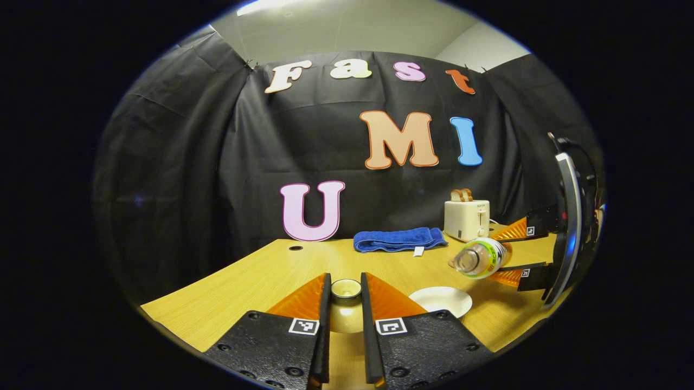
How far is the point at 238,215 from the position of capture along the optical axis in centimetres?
67.3

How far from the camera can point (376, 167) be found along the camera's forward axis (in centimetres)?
72.9

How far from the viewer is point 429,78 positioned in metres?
0.692

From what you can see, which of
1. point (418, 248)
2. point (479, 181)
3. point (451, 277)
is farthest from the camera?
point (479, 181)

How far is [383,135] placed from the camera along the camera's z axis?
72.1cm

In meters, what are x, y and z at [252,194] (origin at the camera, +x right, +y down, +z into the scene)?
(-0.434, -0.013, 0.728)

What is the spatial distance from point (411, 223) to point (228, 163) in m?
0.900

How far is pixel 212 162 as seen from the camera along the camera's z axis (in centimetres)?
58.1

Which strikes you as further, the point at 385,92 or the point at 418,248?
the point at 385,92

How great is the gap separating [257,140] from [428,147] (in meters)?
0.825

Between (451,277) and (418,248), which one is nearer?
(451,277)

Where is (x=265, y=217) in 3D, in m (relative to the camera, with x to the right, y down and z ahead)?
(-0.376, 0.107, 0.743)

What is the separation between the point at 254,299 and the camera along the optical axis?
0.738 feet

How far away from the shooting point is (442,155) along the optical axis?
71.1 cm

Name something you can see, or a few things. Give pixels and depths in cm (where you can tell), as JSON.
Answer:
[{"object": "light wooden tabletop", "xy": [260, 276], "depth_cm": 33.0}, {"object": "small cream teacup lid", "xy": [346, 288]}, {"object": "folded blue towel", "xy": [398, 239], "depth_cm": 58.3}, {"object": "open white teacup", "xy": [440, 299]}]

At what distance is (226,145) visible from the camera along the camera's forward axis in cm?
65.6

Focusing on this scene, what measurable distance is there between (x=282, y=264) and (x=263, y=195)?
1.444 feet

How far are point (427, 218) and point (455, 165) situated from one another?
32.1 centimetres
